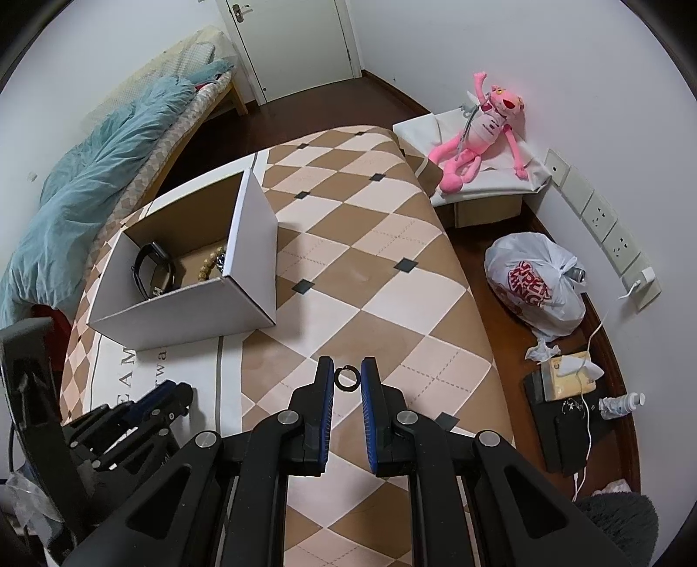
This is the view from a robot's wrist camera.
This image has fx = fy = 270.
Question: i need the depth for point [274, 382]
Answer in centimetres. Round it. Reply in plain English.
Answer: Somewhere near 18 centimeters.

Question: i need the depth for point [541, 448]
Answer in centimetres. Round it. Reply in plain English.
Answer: Somewhere near 42 centimeters.

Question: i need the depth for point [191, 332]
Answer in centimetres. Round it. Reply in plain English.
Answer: Somewhere near 19 centimeters.

